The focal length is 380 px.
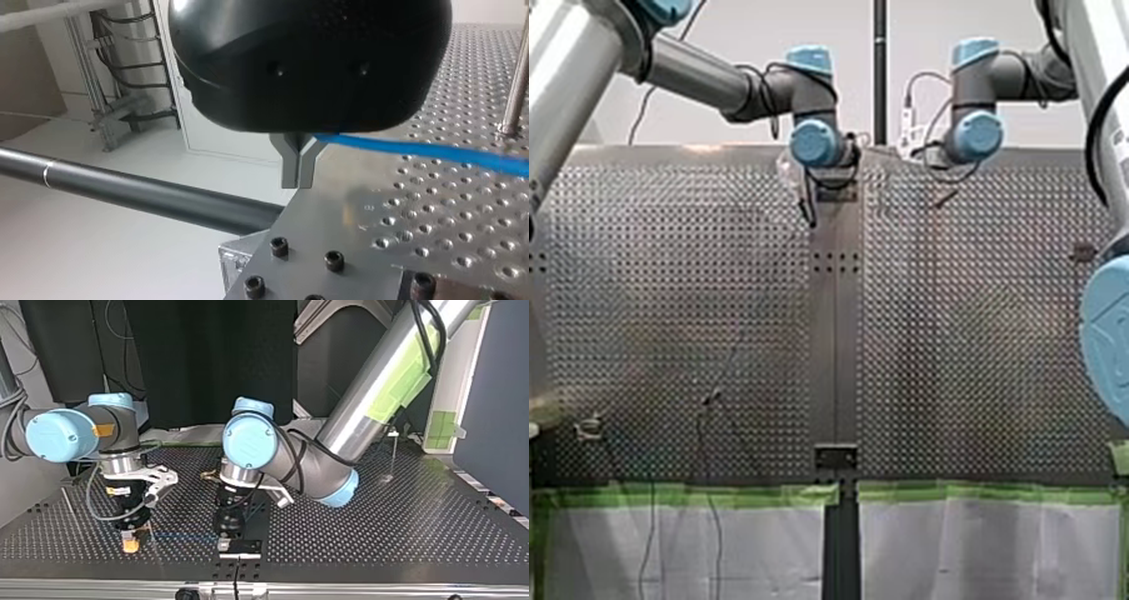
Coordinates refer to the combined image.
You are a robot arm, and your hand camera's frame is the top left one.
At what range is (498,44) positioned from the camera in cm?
55.6

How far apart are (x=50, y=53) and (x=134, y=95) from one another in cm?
68.8

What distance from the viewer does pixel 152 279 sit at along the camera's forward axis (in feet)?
3.882

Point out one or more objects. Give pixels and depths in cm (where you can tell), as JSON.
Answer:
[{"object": "table", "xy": [450, 213], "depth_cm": 22.4}, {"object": "upright post", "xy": [518, 75]}]

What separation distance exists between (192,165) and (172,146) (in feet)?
0.791

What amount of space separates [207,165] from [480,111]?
1.434 m

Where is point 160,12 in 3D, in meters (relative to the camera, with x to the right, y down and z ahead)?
(-0.427, -0.585, 1.498)

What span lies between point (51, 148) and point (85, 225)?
2.542 feet

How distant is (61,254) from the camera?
131.2 cm

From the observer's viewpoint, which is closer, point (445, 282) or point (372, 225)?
point (445, 282)

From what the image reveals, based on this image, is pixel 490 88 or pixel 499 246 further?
pixel 490 88

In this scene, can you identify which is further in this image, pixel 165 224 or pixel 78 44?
pixel 78 44

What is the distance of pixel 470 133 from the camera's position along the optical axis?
12.32 inches

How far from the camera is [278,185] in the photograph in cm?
152.5

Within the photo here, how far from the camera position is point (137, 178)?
339 millimetres

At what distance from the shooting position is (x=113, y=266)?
48.89 inches

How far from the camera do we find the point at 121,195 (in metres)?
0.333

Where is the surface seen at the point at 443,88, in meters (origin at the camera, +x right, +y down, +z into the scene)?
(0.188, -0.080, 0.411)
